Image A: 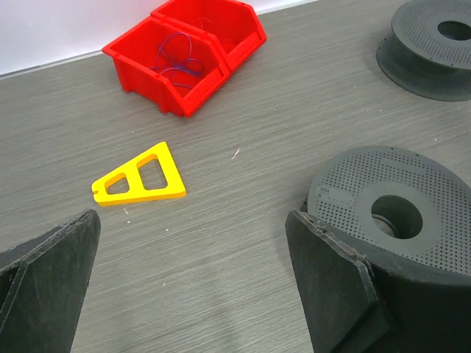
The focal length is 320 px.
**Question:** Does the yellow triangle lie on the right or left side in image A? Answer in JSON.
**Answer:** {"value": "left"}

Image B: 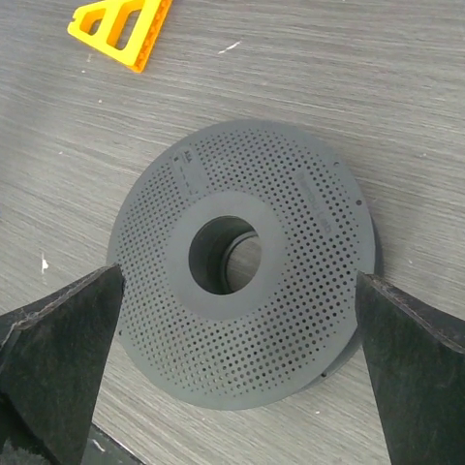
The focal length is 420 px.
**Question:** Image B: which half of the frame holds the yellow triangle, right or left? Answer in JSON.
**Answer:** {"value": "left"}

